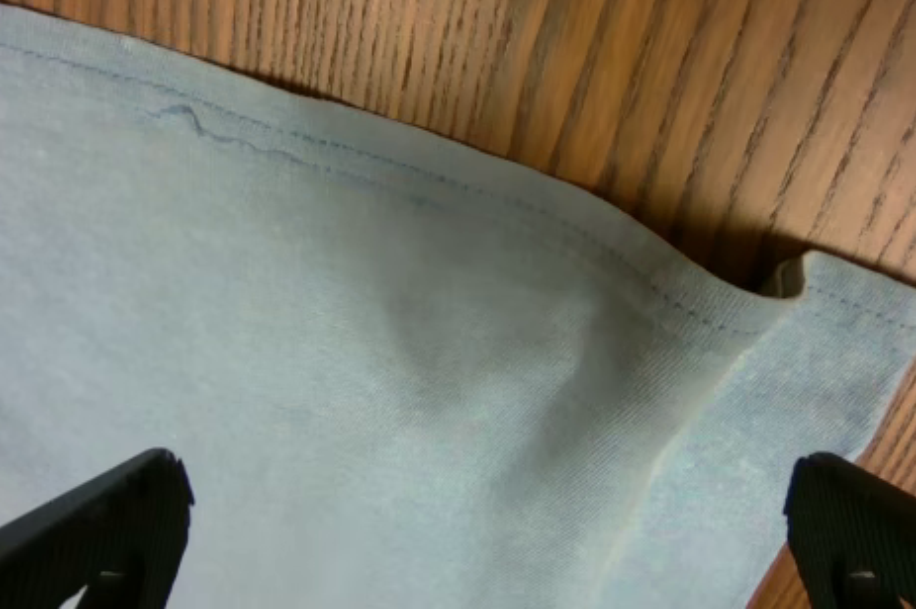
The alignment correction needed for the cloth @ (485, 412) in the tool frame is 0.1 cm to the left and 4.0 cm down.
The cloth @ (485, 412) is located 7.9 cm from the end effector's fingertips.
